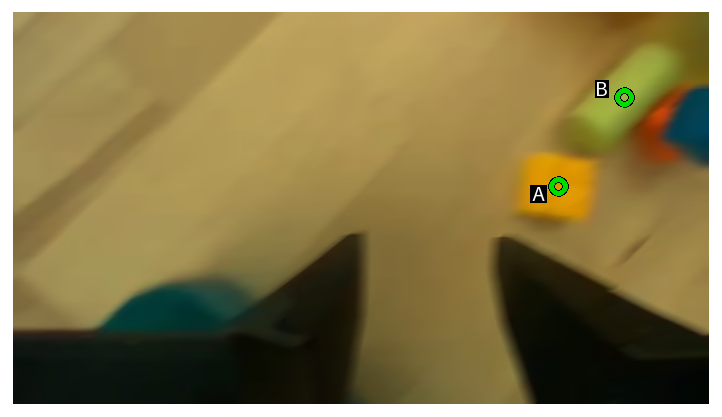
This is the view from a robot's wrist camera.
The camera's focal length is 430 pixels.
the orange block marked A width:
3.9 cm
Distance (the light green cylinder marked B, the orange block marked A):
5.8 cm
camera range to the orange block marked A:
22.2 cm
